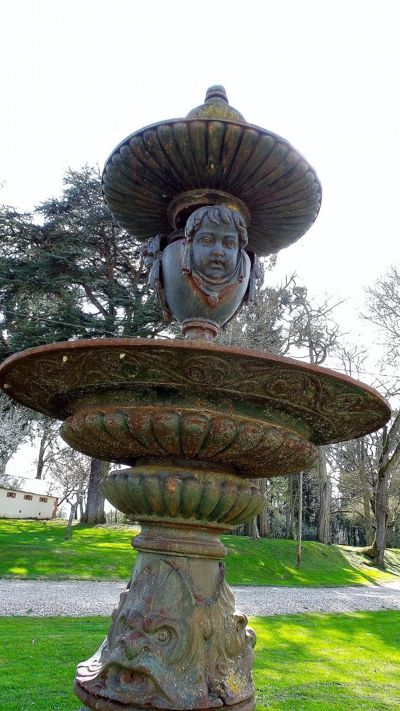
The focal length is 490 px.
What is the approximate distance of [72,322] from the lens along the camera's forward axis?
52.3 ft

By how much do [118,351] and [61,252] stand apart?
16236 millimetres

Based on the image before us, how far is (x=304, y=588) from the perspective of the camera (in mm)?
14945

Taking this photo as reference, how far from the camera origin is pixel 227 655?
7.73ft

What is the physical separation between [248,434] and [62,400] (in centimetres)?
105

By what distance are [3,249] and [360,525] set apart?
31945mm

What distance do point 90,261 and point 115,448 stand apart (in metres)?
17.2

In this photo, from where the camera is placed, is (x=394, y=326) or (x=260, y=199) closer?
(x=260, y=199)

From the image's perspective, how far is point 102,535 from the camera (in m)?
19.0

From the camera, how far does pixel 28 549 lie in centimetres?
1535

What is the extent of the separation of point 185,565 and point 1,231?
734 inches

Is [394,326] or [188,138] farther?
[394,326]

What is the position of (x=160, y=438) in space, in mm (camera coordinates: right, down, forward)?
(-186, 390, 2291)

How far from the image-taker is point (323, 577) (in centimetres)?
1767

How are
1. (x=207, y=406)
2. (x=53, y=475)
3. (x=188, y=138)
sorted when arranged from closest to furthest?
(x=207, y=406) < (x=188, y=138) < (x=53, y=475)

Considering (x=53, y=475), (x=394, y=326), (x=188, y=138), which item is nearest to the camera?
(x=188, y=138)

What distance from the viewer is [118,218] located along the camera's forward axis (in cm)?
372

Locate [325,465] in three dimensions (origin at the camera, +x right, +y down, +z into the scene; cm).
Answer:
(607, 531, 2361)

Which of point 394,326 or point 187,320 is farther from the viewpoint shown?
point 394,326

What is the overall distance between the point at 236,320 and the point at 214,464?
16.7 m

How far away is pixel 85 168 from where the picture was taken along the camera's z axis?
19.7 meters

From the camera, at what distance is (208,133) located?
9.01 feet

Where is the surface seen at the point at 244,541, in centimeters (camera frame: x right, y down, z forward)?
(180, 755, 1980)
